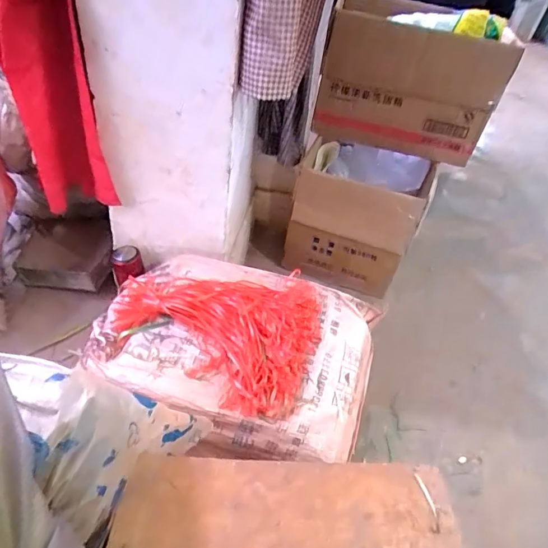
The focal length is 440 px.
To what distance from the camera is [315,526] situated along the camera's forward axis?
465 millimetres

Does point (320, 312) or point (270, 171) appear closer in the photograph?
point (320, 312)

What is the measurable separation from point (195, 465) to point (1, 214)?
72.0 centimetres

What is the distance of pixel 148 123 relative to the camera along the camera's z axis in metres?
0.769

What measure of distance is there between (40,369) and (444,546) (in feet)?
1.467

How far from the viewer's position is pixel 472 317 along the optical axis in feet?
3.998

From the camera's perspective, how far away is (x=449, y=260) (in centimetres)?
137.2

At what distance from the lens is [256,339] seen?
2.478 ft

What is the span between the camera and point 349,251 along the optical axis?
1161 mm

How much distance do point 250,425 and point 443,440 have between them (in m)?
0.479

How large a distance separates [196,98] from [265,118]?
352mm

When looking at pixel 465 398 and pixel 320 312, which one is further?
pixel 465 398

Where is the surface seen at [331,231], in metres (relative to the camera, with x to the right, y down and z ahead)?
(0.147, -0.110, 1.134)

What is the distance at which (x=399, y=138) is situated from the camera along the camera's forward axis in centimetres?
116.9

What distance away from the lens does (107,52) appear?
696 mm

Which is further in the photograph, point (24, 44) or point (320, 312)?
point (320, 312)

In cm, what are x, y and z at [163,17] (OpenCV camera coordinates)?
(-15.8, -36.7, 63.2)

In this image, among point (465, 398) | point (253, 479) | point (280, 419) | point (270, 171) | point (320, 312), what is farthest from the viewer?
point (270, 171)

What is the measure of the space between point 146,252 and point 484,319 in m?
0.910

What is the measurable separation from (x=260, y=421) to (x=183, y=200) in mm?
462

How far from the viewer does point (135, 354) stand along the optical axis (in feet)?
2.454

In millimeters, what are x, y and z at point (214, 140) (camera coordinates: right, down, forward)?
(-106, -237, 784)

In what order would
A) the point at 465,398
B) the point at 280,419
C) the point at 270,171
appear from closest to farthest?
the point at 280,419, the point at 465,398, the point at 270,171
